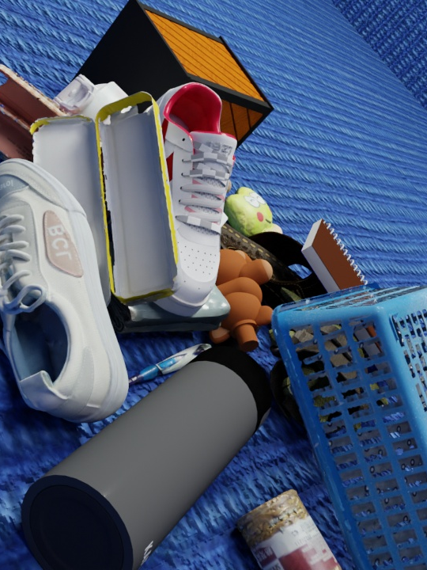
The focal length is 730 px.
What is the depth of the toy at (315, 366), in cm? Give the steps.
Edges: (304, 327), (304, 433)
Physical size across the view ≈ 11.3 cm
Size in pixels = 433 − 327 = 106 px
Depth = focal length × physical size ÷ size in pixels = 730 × 11.3 ÷ 106 = 77.8 cm
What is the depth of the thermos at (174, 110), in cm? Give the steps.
Edges: (75, 79), (227, 220)
Physical size across the view ≈ 22.5 cm
Size in pixels = √((227 − 75)² + (220 − 79)²) = 207 px
Depth = focal length × physical size ÷ size in pixels = 730 × 22.5 ÷ 207 = 79.3 cm
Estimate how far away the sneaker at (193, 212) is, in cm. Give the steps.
Edges: (194, 82), (193, 315)
Physical size across the view ≈ 21.6 cm
Size in pixels = √((194 − 193)² + (315 − 82)²) = 233 px
Depth = focal length × physical size ÷ size in pixels = 730 × 21.6 ÷ 233 = 67.7 cm
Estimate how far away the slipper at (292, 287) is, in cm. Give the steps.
Edges: (217, 280), (365, 280)
Physical size across the view ≈ 17.9 cm
Size in pixels = 365 − 217 = 148 px
Depth = focal length × physical size ÷ size in pixels = 730 × 17.9 ÷ 148 = 88.3 cm
